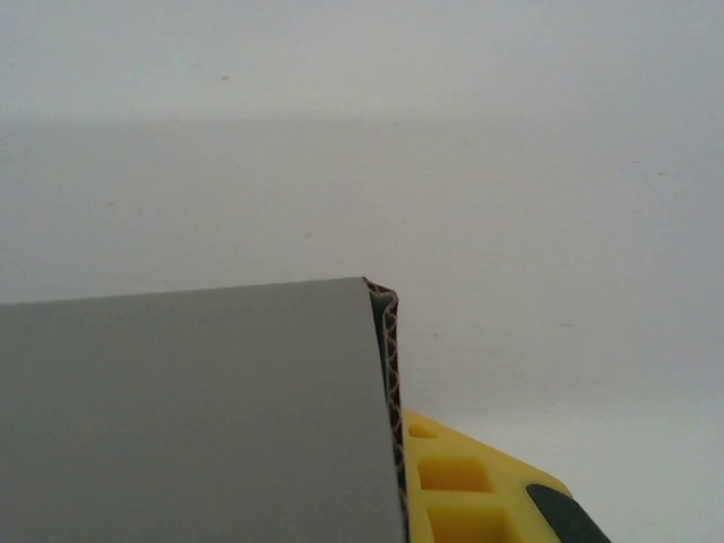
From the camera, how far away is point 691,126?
149mm

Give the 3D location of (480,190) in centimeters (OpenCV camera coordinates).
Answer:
(3.8, -2.6, 14.4)

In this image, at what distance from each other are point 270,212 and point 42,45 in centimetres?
9.8

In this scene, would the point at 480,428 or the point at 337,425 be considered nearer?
the point at 337,425

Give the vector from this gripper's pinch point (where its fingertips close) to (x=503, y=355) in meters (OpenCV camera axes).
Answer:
(0.042, -0.010, 0.042)

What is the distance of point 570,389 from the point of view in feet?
0.442

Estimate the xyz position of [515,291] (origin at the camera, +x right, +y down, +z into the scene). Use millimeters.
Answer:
(47, 6, 139)

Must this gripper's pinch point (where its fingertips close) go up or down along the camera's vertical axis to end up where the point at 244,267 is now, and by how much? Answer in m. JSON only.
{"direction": "up", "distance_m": 0.037}

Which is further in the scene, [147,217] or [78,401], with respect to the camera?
[147,217]

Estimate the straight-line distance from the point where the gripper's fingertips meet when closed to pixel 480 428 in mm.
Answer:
53

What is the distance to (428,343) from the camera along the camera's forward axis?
13.6 centimetres

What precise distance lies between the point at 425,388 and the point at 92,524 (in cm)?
9.5

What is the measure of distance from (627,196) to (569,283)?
0.119 ft

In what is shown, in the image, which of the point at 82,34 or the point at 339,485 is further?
the point at 82,34

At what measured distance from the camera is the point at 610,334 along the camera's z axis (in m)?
0.138

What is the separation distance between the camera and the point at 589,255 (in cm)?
14.1

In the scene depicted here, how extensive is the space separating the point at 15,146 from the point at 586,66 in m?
0.194

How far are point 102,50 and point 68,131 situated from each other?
0.101ft

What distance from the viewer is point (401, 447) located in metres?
0.074

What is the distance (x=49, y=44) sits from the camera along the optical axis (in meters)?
0.148

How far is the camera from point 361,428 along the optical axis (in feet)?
0.225

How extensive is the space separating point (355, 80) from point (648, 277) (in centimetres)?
11.6

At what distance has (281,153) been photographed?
0.144 meters

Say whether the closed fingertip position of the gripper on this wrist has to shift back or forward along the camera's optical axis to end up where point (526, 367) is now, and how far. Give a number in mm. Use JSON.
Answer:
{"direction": "forward", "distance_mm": 42}

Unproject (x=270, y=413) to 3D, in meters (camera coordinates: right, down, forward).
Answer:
(-0.015, 0.022, 0.069)
